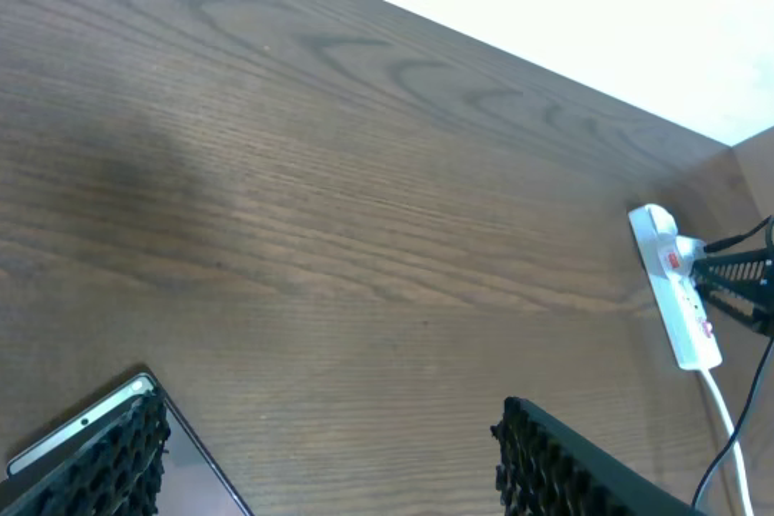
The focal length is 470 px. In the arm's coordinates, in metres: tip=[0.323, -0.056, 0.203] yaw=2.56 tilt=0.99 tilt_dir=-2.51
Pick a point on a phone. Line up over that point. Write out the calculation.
Phone: at (198, 493)
Spot straight below the gripper: (165, 456)
Gap right in the image ≈ 0.022 m
Gap up in the image ≈ -0.019 m
Image right, in the arm's axes = (cos(yaw), sin(yaw)) = (cos(2.56), sin(2.56)) = (-0.836, 0.549)
Image up, in the arm's axes = (-sin(yaw), cos(yaw)) = (-0.549, -0.836)
Move = gap right × image right + gap up × image up = 0.022 × (-0.836, 0.549) + (-0.019) × (-0.549, -0.836) = (-0.008, 0.028) m
New position = tip + move = (0.323, -0.056) + (-0.008, 0.028) = (0.315, -0.028) m
Length of the move = √((-0.008)² + 0.028²) = 0.029 m
Lined up before the move (within 0.02 m)? 0.029 ≥ 0.02, so no
